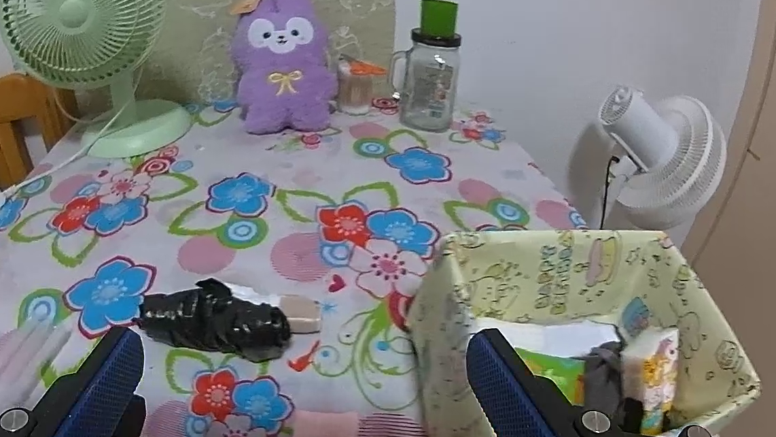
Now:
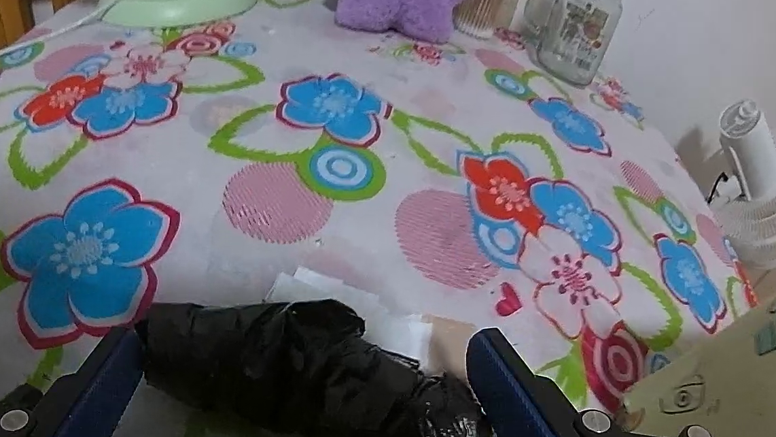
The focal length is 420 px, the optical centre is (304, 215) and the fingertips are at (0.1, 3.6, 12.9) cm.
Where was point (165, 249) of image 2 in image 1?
[151, 285]
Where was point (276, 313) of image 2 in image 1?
[195, 291]
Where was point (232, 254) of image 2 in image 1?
[184, 282]
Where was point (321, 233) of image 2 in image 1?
[229, 266]
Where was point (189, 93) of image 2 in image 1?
[153, 201]
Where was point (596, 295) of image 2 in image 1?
[406, 272]
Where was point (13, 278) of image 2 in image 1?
[72, 310]
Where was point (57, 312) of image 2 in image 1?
[99, 321]
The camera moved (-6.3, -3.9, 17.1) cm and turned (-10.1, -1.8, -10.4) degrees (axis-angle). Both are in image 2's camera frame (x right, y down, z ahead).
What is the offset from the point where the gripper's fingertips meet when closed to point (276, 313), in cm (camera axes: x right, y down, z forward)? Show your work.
In image 1: (195, 291)
Lens distortion: small
Corrected for the turn = (195, 291) rotated by (10.1, 1.8, 10.4) degrees = (205, 197)
Disparity in y = 197 - 313 = -116 px
Pixels from centre = 197 - 215 = -18 px
Depth = (focal length * move down - pixels from centre * move ahead) / disparity = (420 * (-3.9) - (-18) * 17.1) / (-116) = (-1638 - (-307.8)) / (-116) = -1330.2 / (-116) = 11.5 cm
Right of the camera = (x - centre x) * depth / focal length = (276 - 304) * 11.5 / 420 = -0.8 cm
Down from the camera = (y - centre y) * depth / focal length = (313 - 215) * 11.5 / 420 = 2.7 cm
Offset = (right, down, depth) - fingertips = (-0.8, 2.7, 11.5) - (0.1, 3.6, 12.9) = (-0.9, -0.9, -1.4) cm
Is that point where the fingertips would close? maybe
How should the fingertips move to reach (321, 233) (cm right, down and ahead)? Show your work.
In image 1: (229, 266)
Lens distortion: small
Corrected for the turn = (229, 266) rotated by (10.1, 1.8, 10.4) degrees = (242, 179)
Disparity in x = 242 - 321 = -79 px
Pixels from centre = 242 - 304 = -62 px
Depth = (focal length * move right - pixels from centre * move ahead) / disparity = (420 * (-6.3) - (-62) * 17.1) / (-79) = (-2646 - (-1060.2)) / (-79) = -1585.8 / (-79) = 20.1 cm
Right of the camera = (x - centre x) * depth / focal length = (321 - 304) * 20.1 / 420 = 0.8 cm
Down from the camera = (y - centre y) * depth / focal length = (233 - 215) * 20.1 / 420 = 0.9 cm
Offset = (right, down, depth) - fingertips = (0.8, 0.9, 20.1) - (0.1, 3.6, 12.9) = (0.7, -2.7, 7.2) cm
Is that point where the fingertips would close? no
